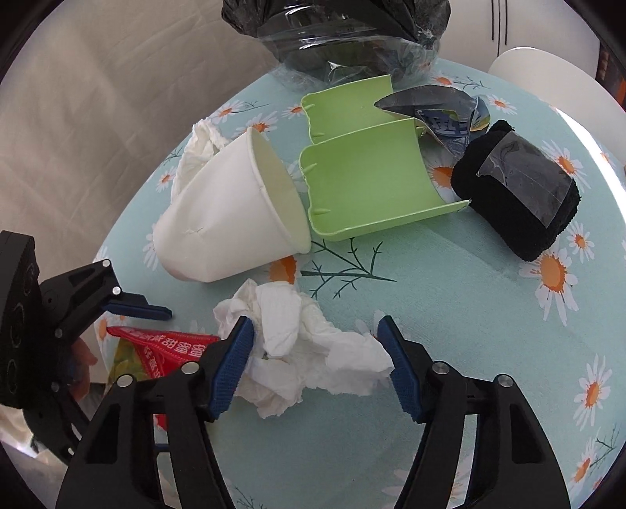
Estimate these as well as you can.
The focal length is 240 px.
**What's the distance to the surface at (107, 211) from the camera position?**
Roughly 38.9 cm.

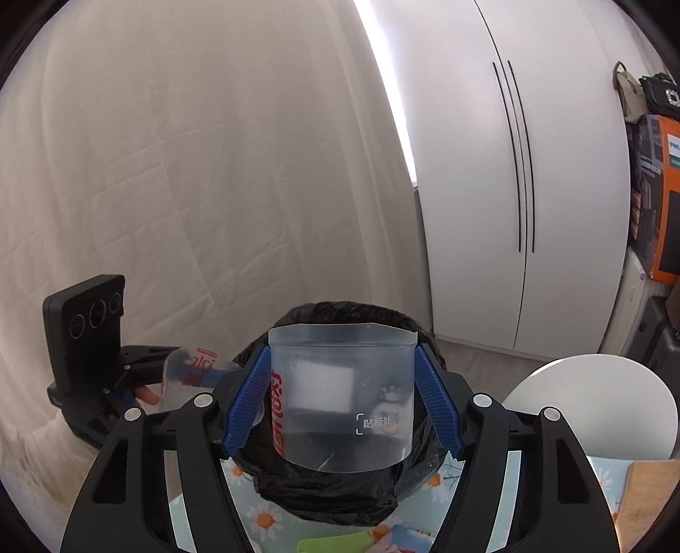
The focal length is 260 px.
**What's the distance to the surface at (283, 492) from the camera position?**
Roughly 14.1 cm.

